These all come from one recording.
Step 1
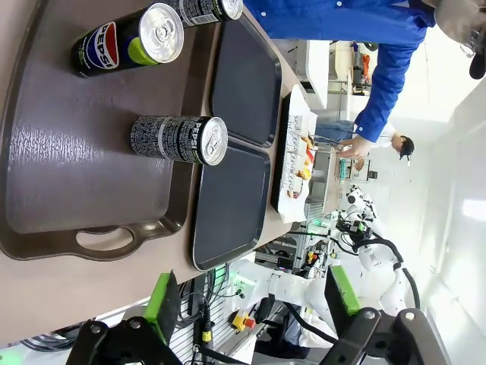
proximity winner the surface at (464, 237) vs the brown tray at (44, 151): brown tray at (44, 151)
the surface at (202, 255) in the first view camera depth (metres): 0.52
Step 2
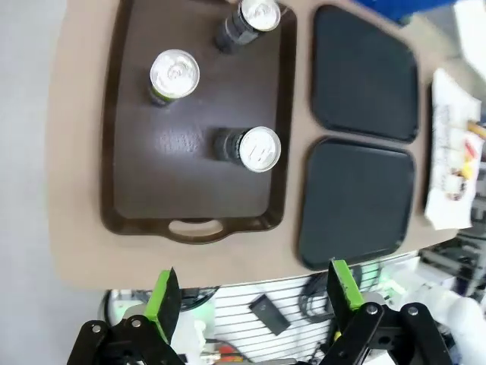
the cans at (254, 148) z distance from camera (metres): 0.31
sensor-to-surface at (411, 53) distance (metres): 0.54
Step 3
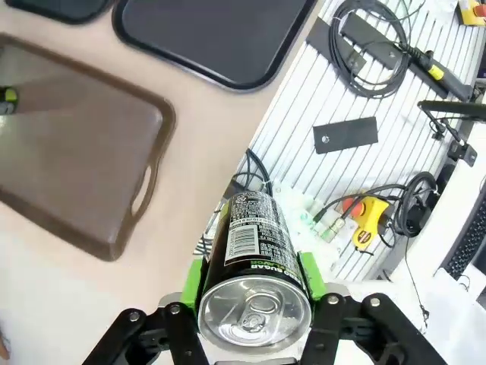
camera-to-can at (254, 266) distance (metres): 0.11
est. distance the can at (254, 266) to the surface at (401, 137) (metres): 0.63
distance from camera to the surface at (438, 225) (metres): 0.61
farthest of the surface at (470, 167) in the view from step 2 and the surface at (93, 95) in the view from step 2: surface at (470, 167) in the view from step 2
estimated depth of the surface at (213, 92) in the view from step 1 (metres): 0.47
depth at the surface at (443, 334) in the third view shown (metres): 0.48
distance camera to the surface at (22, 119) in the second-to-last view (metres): 0.30
